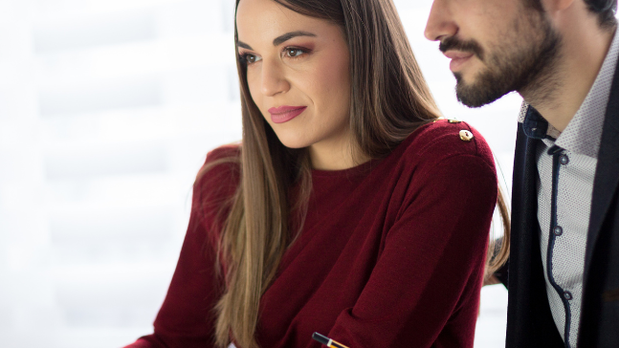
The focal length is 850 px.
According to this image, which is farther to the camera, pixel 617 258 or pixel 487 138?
pixel 487 138

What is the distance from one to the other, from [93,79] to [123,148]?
0.24 metres

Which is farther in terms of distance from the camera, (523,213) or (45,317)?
(45,317)

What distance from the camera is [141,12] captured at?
2517 millimetres

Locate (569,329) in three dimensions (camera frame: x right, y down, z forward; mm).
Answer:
(383, 229, 1269)

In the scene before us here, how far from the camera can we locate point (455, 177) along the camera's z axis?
133 centimetres

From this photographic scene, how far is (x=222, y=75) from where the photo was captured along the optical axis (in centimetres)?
242

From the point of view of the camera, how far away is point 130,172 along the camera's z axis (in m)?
2.56

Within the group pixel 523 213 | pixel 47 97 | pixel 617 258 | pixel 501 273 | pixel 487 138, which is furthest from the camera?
pixel 47 97

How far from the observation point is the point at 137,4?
2517 millimetres

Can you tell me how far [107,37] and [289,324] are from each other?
1.38 meters

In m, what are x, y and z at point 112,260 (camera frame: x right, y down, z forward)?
(-0.61, 0.27, 2.60)

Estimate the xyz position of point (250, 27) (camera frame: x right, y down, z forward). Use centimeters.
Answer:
(-11, -27, 156)

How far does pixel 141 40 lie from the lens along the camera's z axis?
253 centimetres

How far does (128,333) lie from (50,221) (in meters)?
0.45

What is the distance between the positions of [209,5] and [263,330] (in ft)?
3.90

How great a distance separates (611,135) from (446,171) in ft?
0.98

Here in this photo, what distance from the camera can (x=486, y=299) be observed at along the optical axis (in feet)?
7.29

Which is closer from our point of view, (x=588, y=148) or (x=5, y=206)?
(x=588, y=148)

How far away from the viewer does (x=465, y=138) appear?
4.55 ft

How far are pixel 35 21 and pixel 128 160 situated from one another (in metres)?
0.55

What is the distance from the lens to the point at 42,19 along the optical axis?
2.65m

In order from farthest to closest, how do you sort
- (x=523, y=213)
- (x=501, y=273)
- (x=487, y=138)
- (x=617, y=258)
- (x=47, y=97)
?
(x=47, y=97) > (x=487, y=138) > (x=501, y=273) > (x=523, y=213) > (x=617, y=258)
